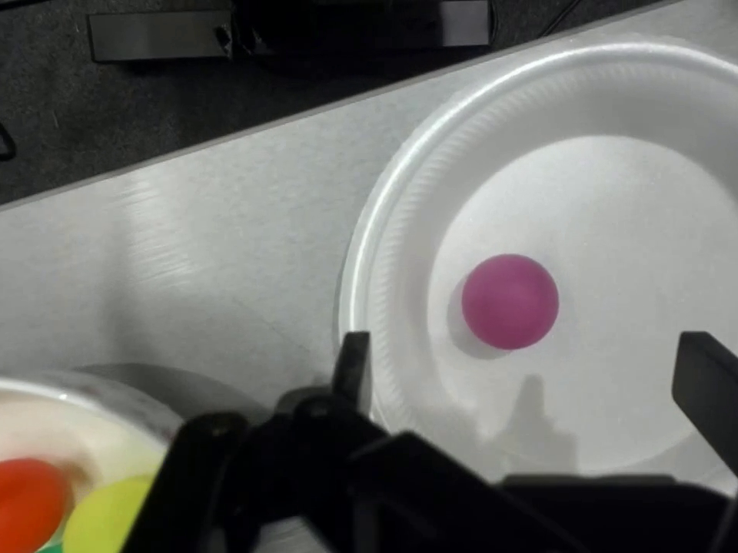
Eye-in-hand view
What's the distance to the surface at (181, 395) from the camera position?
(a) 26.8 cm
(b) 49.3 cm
(a)
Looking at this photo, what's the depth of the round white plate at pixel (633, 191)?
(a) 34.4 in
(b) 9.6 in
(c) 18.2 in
(b)
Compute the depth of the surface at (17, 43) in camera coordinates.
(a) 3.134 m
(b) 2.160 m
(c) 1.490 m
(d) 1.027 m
(d)
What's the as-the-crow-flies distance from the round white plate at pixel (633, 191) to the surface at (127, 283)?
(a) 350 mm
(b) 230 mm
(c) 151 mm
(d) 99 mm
(b)
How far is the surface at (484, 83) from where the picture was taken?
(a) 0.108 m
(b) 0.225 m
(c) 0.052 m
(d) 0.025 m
(b)
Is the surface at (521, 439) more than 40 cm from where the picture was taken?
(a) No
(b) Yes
(a)
